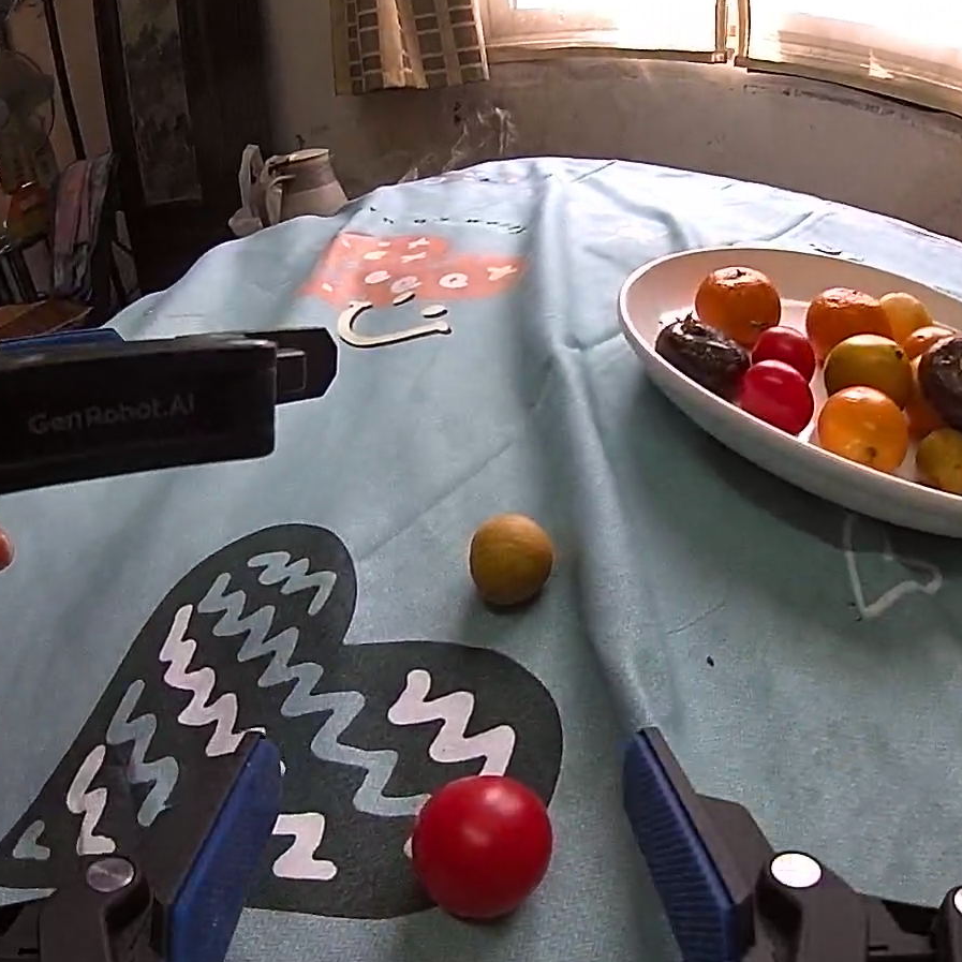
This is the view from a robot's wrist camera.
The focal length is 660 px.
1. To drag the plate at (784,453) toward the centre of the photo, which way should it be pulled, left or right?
Left.
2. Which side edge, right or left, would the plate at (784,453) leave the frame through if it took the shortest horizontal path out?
Right.
